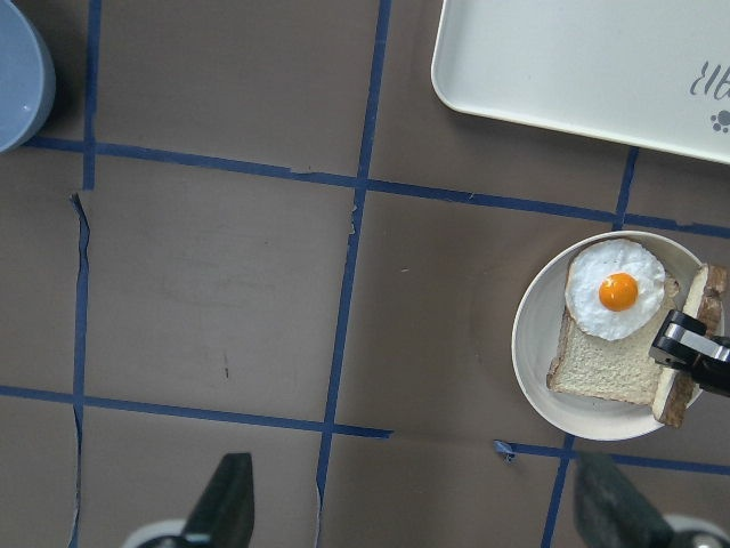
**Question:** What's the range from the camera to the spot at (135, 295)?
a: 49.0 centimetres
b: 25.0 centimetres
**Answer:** a: 49.0 centimetres

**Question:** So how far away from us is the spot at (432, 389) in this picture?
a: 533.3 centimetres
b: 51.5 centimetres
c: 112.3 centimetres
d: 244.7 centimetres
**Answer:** b: 51.5 centimetres

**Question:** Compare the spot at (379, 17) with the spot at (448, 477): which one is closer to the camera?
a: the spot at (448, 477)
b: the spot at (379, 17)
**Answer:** b: the spot at (379, 17)

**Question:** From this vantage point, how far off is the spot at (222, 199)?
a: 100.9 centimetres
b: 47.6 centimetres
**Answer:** b: 47.6 centimetres

